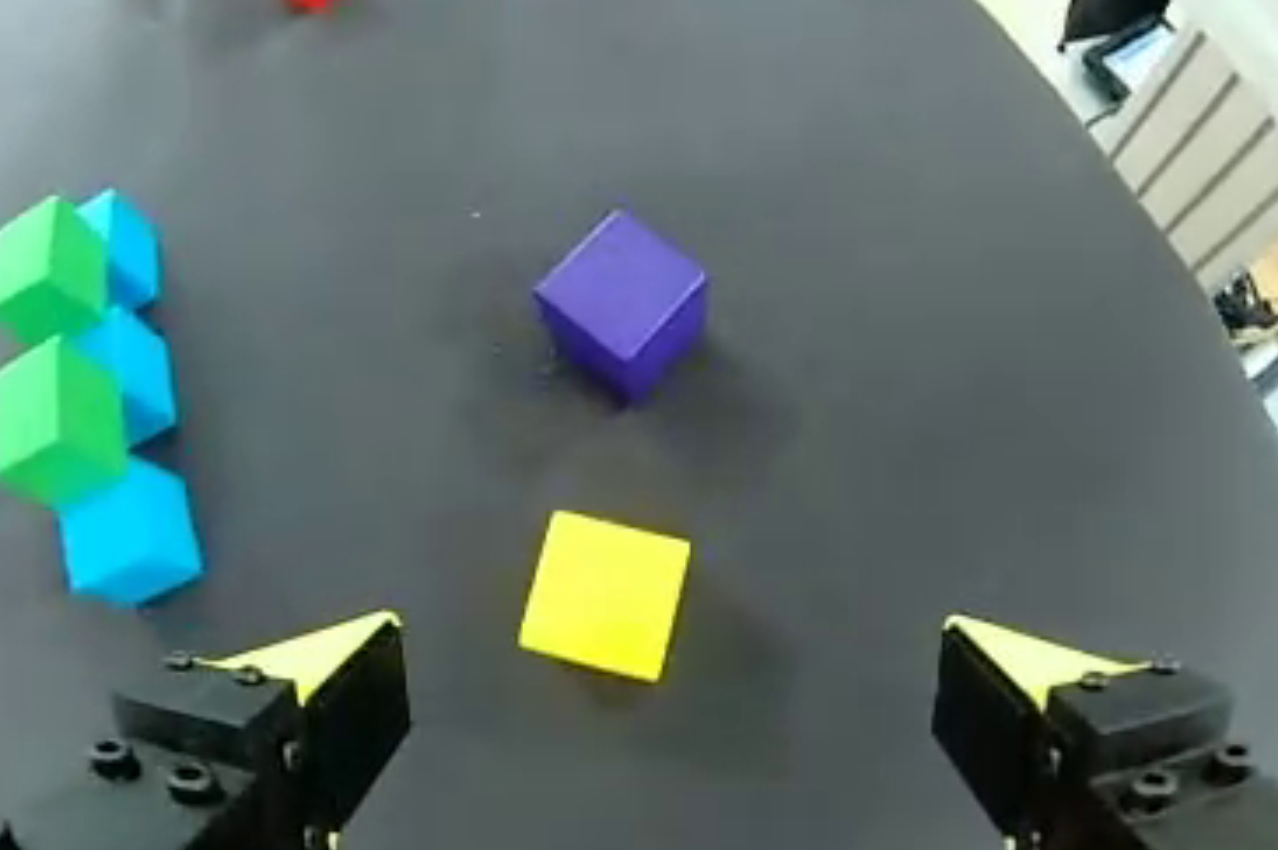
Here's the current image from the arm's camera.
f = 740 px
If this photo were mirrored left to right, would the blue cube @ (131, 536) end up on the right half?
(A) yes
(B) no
A
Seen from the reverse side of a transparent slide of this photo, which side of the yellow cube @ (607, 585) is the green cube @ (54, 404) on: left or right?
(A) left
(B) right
B
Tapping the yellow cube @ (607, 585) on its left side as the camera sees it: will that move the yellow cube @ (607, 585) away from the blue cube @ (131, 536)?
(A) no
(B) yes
B
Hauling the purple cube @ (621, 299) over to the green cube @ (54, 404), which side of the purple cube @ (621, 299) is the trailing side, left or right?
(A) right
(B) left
A
